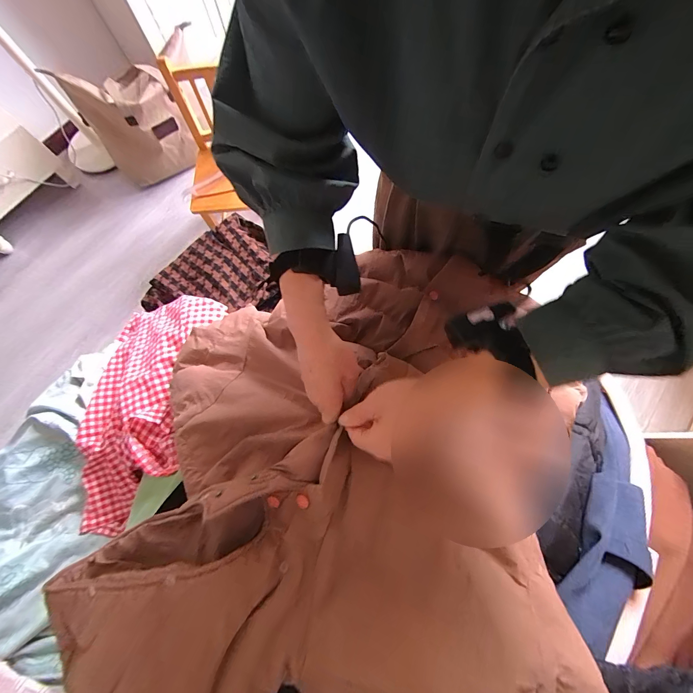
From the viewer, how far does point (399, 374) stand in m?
0.43

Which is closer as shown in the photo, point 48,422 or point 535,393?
point 535,393

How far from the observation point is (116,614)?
0.35 metres

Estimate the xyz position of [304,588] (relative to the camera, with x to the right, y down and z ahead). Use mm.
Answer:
(-45, 260, 344)

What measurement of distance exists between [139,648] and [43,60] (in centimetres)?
174.1

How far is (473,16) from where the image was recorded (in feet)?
0.55

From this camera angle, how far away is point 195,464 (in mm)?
450

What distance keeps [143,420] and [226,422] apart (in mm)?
254

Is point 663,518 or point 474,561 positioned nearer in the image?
point 474,561

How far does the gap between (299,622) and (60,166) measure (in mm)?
1963

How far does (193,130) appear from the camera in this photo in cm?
109.3

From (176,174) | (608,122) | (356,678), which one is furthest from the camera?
(176,174)

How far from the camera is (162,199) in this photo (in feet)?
4.86

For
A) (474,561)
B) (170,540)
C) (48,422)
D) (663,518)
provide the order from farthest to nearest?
(48,422) > (663,518) > (170,540) > (474,561)

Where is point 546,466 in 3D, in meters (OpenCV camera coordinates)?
(0.279, 0.167, 0.446)

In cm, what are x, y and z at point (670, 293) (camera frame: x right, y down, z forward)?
(23.5, -3.8, 23.2)

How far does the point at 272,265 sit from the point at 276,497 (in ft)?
0.91

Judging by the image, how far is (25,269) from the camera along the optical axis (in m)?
1.37

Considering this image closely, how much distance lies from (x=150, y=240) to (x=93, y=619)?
1.47 m

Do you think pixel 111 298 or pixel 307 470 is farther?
pixel 111 298

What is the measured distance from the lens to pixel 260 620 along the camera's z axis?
1.098 feet

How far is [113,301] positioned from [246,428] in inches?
51.08

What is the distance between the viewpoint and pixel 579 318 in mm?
272
